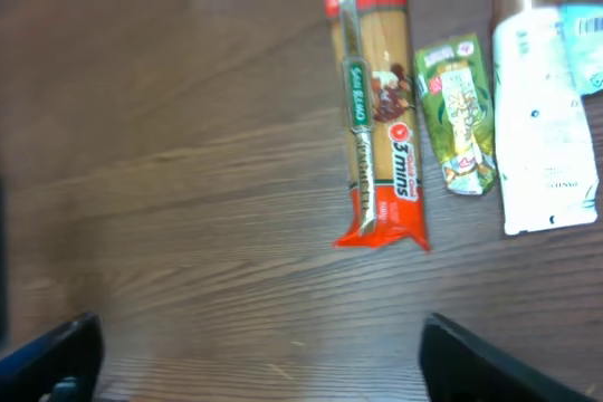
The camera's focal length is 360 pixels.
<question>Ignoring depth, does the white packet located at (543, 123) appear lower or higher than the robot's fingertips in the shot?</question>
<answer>In the shot, the white packet located at (543, 123) appears higher than the robot's fingertips.</answer>
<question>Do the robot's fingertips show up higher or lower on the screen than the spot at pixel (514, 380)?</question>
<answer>The robot's fingertips are higher in the camera image.</answer>
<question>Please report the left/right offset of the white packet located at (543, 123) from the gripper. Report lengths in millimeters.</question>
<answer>Probably 235 millimeters right.</answer>
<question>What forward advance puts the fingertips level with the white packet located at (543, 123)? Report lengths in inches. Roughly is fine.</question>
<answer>Approximately 9 inches.</answer>
